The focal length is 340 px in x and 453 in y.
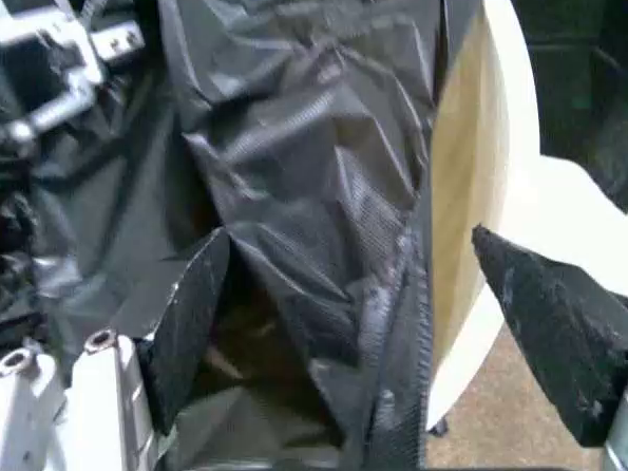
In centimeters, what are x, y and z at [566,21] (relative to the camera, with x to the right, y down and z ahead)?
(27.3, -17.4, 36.9)

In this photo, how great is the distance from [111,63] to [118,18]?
2.5cm

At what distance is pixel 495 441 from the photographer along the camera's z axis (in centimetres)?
48.6

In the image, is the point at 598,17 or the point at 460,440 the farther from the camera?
the point at 460,440

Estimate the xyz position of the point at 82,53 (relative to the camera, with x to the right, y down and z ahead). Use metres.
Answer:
(-0.127, -0.075, 0.188)

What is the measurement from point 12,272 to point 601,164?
939 mm

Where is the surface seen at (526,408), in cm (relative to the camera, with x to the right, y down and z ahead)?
(31.7, 19.3, 50.6)

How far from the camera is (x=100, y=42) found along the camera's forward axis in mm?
194

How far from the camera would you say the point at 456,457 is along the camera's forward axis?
0.48 meters

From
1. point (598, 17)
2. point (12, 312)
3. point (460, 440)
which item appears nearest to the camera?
point (598, 17)

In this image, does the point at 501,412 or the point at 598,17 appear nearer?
the point at 598,17

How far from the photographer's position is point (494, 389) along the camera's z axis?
0.53m

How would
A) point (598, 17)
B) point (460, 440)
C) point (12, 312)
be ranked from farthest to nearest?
point (12, 312), point (460, 440), point (598, 17)

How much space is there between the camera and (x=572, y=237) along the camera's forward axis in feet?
1.65

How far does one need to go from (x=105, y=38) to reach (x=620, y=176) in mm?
503

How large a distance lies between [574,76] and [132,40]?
17.93 inches

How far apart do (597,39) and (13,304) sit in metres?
0.94

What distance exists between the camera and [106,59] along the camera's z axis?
19.4 cm

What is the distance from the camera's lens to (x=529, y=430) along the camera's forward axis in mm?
488

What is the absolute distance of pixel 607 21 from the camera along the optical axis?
13.84 inches

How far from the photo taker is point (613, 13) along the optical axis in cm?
34.3

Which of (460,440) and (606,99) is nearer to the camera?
(606,99)
